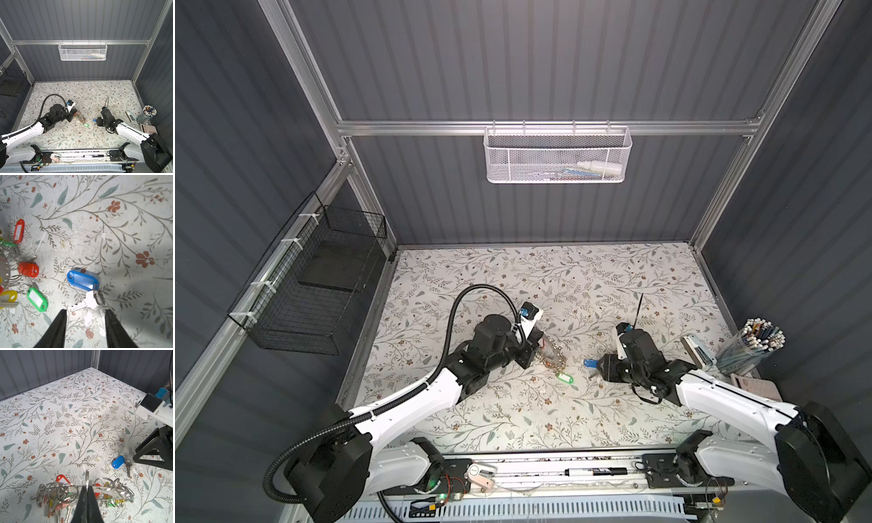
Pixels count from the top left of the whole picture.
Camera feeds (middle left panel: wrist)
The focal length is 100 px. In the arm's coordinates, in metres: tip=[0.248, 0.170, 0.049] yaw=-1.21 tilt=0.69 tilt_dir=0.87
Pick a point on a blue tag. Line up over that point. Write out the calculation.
Blue tag: at (82, 281)
Going straight down, the gripper lands at: (95, 303)
Gap right in the picture ~ -0.018 m
Gap up in the picture ~ 0.026 m
Picture right, in the arm's axes = (cos(yaw), sin(yaw)) = (cos(-1.21), sin(-1.21)) = (0.353, -0.936)
Picture up, in the arm's axes = (-sin(yaw), cos(yaw)) = (0.936, 0.353)
Move = gap right * picture right + gap up * picture up = -0.018 * (0.353, -0.936) + 0.026 * (0.936, 0.353) = (0.018, 0.026) m
Target = tip + move = (0.248, 0.170) + (0.018, 0.026) = (0.266, 0.196) m
Length of the move = sqrt(0.018**2 + 0.026**2) = 0.032 m
Lined up before the move (within 0.02 m)? 0.032 >= 0.02, so no
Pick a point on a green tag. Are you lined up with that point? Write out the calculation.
Green tag: at (37, 300)
Going straight down, the gripper lands at: (95, 303)
Gap right in the picture ~ -0.101 m
Gap up in the picture ~ -0.006 m (measured in the arm's xy plane; from this camera angle, the point appears above the landing spot)
Picture right, in the arm's axes = (cos(yaw), sin(yaw)) = (cos(-1.21), sin(-1.21)) = (0.353, -0.936)
Picture up, in the arm's axes = (-sin(yaw), cos(yaw)) = (0.936, 0.353)
Move = gap right * picture right + gap up * picture up = -0.101 * (0.353, -0.936) + (-0.006) * (0.936, 0.353) = (-0.041, 0.092) m
Target = tip + move = (0.248, 0.170) + (-0.041, 0.092) = (0.207, 0.262) m
Length of the move = sqrt((-0.041)**2 + 0.092**2) = 0.101 m
Lined up (within 0.02 m)? 0.101 >= 0.02, so no
